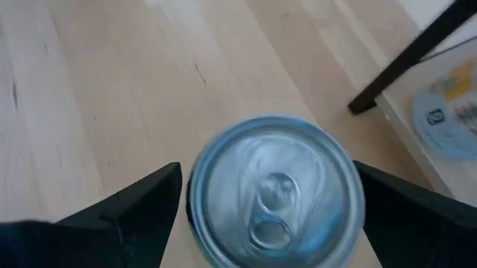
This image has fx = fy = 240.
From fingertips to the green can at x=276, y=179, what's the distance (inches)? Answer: About 1.2 inches.
